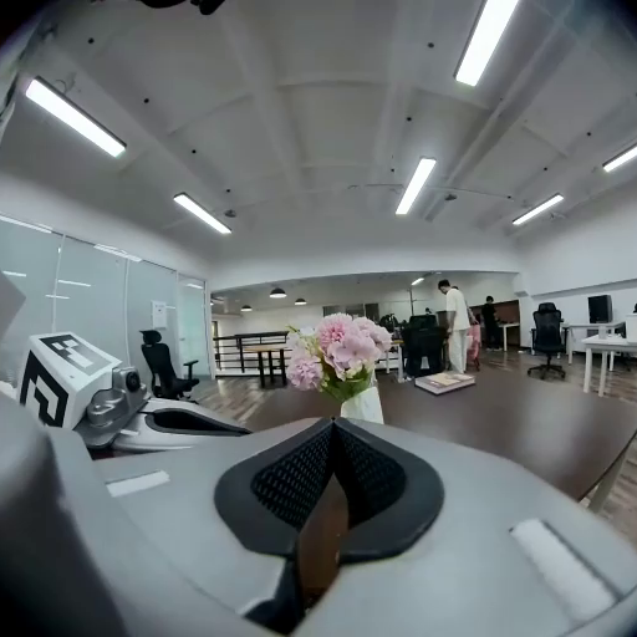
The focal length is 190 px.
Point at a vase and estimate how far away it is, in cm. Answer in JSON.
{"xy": [363, 406], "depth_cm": 24.6}
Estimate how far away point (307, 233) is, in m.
3.923
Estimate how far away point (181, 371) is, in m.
2.964
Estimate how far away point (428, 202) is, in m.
3.248
